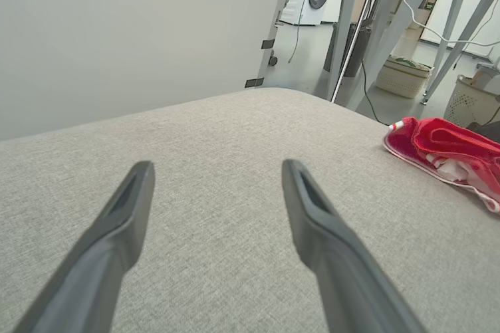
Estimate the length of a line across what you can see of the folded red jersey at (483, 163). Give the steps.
Actual size ~ 5.6 cm
Endpoints: (468, 190), (496, 142)
Apparent size = sqrt((496 - 468)**2 + (190 - 142)**2) = 56 px
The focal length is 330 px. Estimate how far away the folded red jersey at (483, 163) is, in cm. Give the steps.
Depth = focal length * actual size / apparent size = 330 * 5.6 / 56 = 33.0 cm
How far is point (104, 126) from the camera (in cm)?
34.4
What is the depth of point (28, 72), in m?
0.463
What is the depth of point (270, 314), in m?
0.168
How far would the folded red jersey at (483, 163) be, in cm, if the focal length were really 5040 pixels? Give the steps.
Depth = focal length * actual size / apparent size = 5040 * 5.6 / 56 = 504.0 cm
